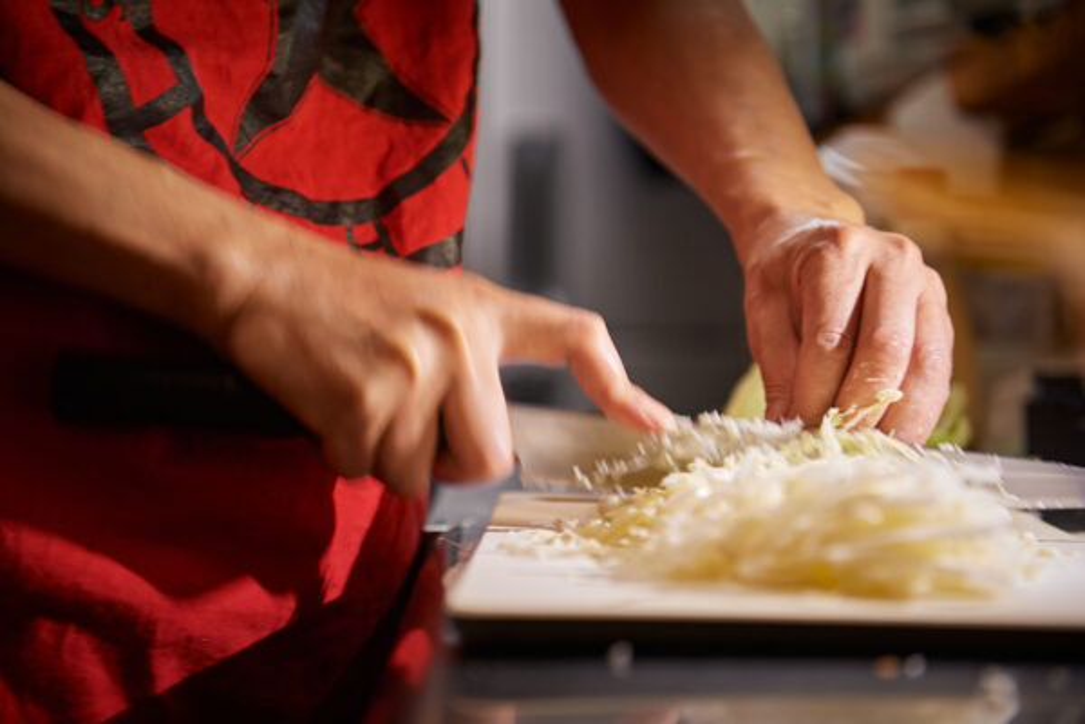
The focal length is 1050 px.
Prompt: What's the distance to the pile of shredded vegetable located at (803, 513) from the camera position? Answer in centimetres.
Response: 38.4 centimetres.

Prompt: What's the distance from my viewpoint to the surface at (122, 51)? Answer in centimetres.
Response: 45.4 centimetres.

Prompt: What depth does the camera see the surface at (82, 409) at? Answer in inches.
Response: 16.5 inches.

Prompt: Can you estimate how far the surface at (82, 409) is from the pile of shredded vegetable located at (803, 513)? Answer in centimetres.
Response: 28.3 centimetres.

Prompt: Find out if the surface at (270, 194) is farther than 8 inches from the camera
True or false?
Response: True.

